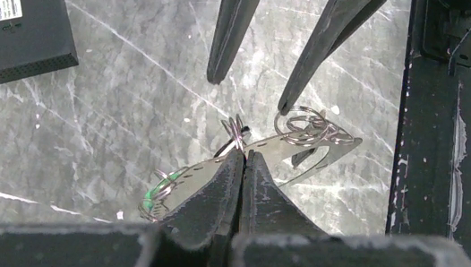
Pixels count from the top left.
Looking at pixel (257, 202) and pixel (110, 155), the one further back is pixel (110, 155).
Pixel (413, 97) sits 430 millimeters from the camera.
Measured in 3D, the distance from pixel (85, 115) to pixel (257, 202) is 345 millimeters.
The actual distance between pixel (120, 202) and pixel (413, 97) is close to 334 millimeters.
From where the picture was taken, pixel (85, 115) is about 399 millimeters away.
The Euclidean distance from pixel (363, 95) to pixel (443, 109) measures 96 millimeters.
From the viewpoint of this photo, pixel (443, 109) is 427 millimeters away.
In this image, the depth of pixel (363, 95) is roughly 427 millimeters.
